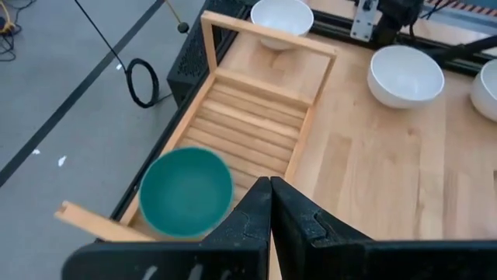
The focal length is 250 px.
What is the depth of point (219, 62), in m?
0.62
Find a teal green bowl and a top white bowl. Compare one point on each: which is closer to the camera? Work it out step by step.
Teal green bowl: pixel (187, 182), depth ≈ 45.9 cm
Top white bowl: pixel (406, 81), depth ≈ 57.1 cm
Compare the depths: 45.9 < 57.1
Answer: teal green bowl
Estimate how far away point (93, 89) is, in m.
1.61
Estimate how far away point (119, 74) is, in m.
1.67
